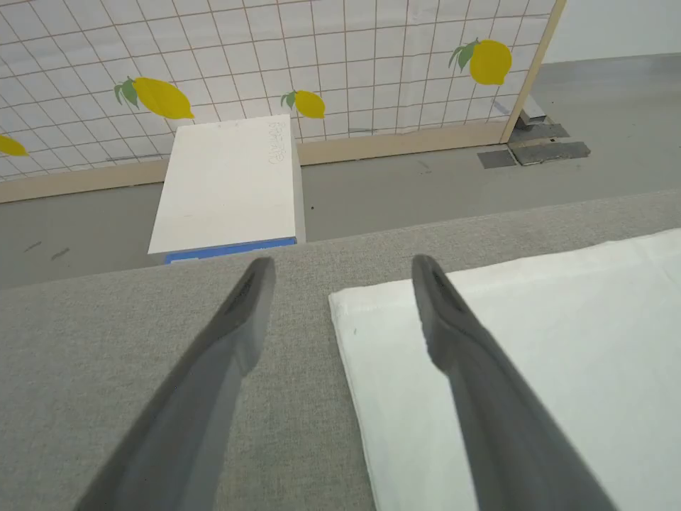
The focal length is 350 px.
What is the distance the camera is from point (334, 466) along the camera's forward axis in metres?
0.167

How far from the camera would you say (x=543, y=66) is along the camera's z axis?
0.790 m

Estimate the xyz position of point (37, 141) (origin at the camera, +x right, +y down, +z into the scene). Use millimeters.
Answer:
(-563, -212, 611)

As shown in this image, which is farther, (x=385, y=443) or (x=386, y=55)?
(x=386, y=55)

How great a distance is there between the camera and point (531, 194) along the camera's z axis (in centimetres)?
68.5

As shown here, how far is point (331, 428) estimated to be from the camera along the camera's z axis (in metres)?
0.176

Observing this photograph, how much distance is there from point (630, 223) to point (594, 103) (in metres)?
0.782

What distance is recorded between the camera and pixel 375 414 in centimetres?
17.7

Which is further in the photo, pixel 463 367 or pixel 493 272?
pixel 493 272

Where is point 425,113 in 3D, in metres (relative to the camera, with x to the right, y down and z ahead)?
(0.163, -0.275, 0.670)

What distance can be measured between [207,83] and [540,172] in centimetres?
65.4

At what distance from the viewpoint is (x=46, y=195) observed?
0.724 meters

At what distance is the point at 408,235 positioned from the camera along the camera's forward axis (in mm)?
247

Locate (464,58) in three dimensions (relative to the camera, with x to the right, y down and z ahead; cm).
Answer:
(20.8, -33.3, 58.4)

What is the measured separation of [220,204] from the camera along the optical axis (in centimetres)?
53.0

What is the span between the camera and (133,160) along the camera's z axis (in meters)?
0.677

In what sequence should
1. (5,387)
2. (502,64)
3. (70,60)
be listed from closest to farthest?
1. (5,387)
2. (70,60)
3. (502,64)

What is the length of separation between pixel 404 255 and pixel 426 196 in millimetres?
491

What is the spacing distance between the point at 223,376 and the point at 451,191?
686 mm

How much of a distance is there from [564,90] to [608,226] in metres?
0.815

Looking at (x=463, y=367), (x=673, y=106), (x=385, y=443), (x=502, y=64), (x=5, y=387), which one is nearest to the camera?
(x=463, y=367)

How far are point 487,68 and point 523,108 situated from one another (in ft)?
0.539

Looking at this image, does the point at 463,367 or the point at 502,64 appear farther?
the point at 502,64
